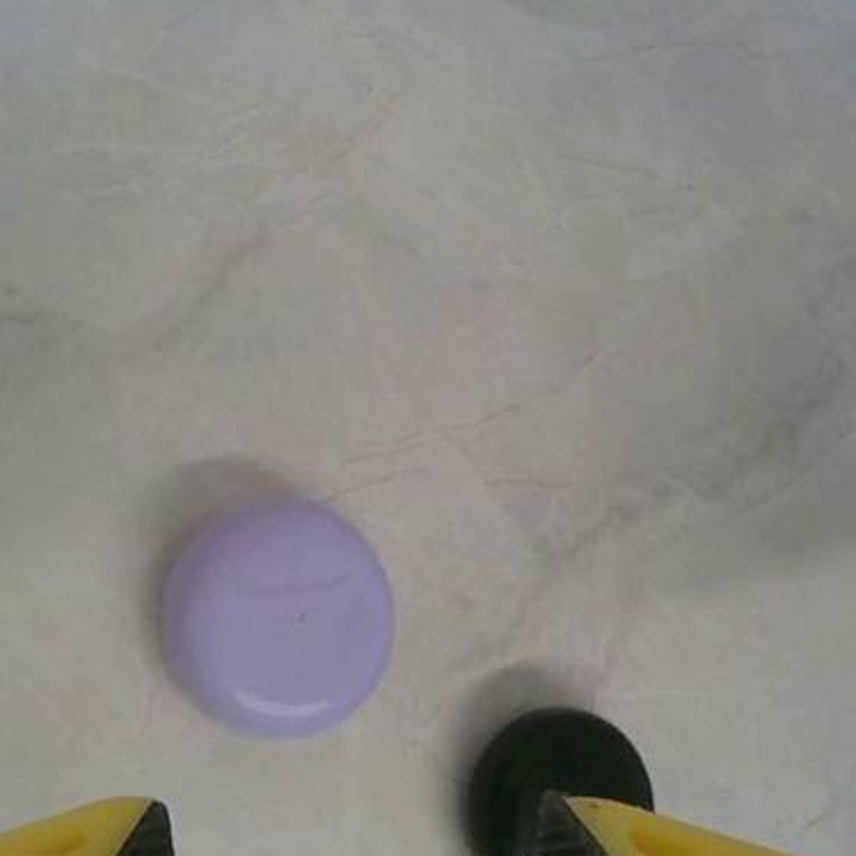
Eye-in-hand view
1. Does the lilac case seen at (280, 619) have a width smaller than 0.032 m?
no
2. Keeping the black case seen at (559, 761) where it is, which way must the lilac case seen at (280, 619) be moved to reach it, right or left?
right
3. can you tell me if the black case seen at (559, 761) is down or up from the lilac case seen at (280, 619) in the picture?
down
